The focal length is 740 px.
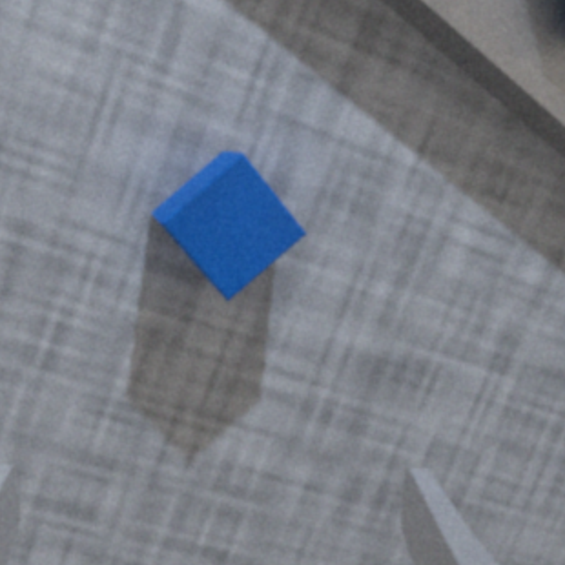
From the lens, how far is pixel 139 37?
229mm

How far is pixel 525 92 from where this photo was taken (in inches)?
9.66

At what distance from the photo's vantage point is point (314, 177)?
253 mm

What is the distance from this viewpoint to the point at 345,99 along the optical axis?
0.25 meters

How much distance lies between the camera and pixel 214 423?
0.26 m

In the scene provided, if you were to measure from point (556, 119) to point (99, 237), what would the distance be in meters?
0.15

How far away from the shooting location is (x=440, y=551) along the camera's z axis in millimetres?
101

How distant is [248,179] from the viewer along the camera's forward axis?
215mm

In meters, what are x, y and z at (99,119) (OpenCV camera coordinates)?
(-0.058, -0.052, 0.230)

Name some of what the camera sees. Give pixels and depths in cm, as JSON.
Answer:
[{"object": "block", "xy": [228, 223], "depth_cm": 21.6}]

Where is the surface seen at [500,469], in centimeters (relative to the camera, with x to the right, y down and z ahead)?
(8.3, 7.2, 29.5)

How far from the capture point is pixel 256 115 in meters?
0.24
